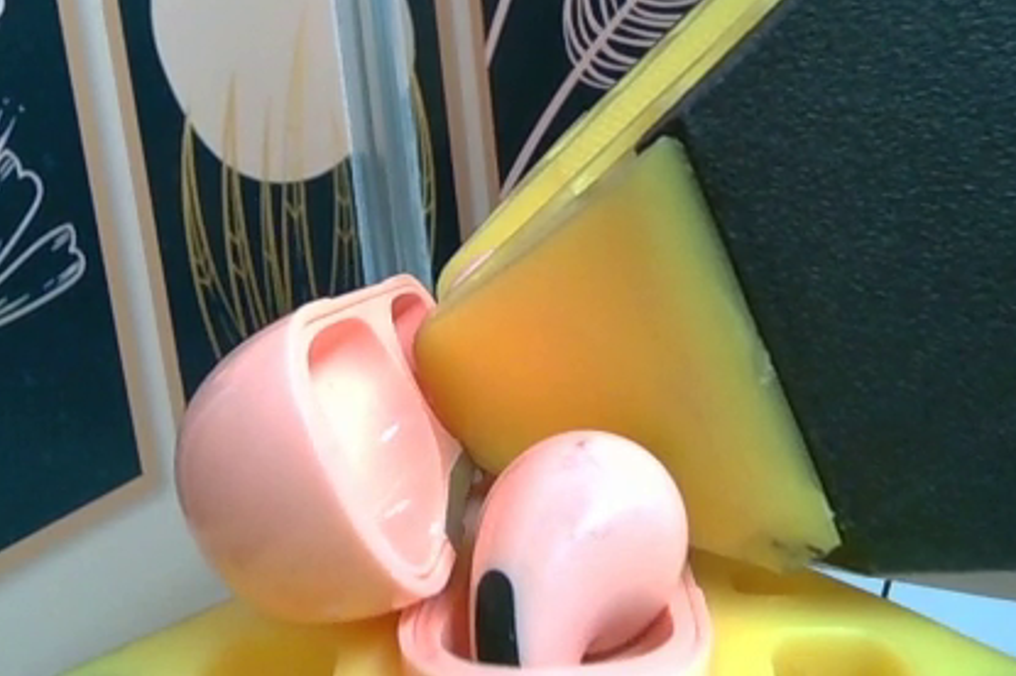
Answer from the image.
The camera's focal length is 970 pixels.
Estimate depth: the glossy salmon-pink plastic charging case.
A: 0.07 metres B: 0.43 metres C: 0.23 metres D: 0.13 metres
A
What's the straight distance from the matching salmon-pink plastic earbud at (574, 532) over to the glossy salmon-pink plastic charging case at (317, 483)?
A: 0.02 metres B: 0.04 metres
A
Estimate the distance from the camera to the matching salmon-pink plastic earbud.
A: 0.03 metres B: 0.07 metres
B
